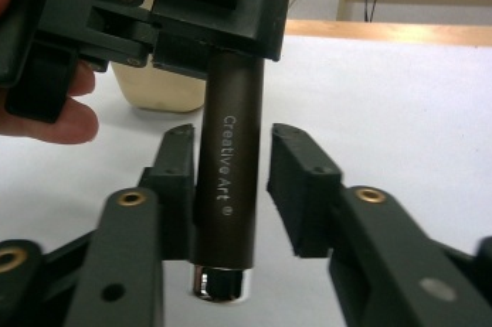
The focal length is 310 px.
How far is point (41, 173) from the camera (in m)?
0.242
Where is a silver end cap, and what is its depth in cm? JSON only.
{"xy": [220, 283], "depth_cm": 9.1}
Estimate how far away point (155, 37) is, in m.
0.119
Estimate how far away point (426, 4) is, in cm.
151.6
